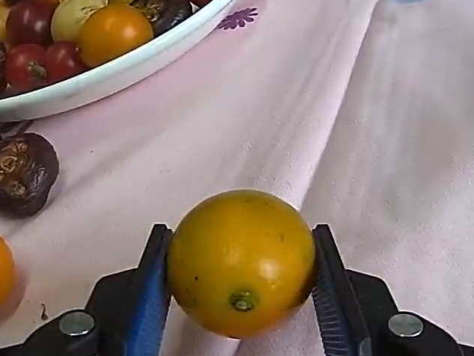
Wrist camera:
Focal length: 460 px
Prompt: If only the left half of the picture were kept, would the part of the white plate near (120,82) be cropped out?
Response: no

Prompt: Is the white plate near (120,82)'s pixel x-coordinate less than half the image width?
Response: yes

